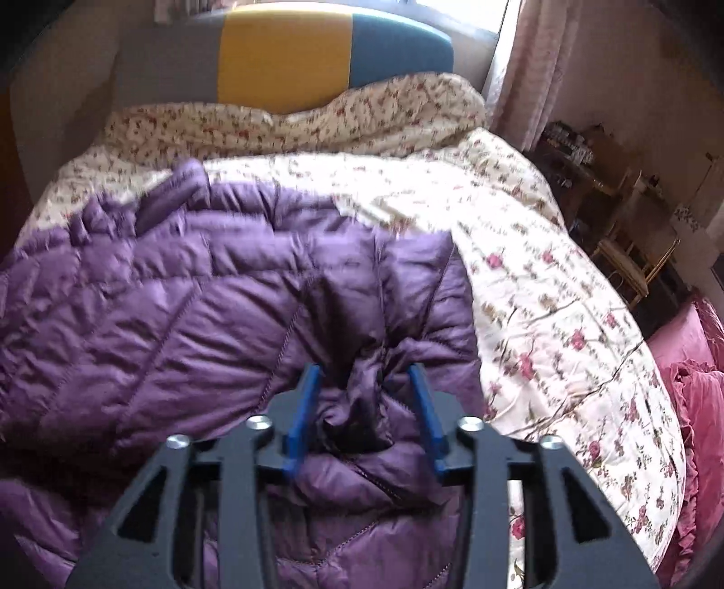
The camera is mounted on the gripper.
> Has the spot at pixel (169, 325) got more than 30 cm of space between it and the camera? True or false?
false
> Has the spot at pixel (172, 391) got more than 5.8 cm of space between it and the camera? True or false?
true
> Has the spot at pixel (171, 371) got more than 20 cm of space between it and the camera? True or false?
false
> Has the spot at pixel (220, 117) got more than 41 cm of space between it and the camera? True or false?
true
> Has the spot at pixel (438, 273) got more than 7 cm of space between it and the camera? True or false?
true
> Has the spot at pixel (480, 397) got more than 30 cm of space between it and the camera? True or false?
false
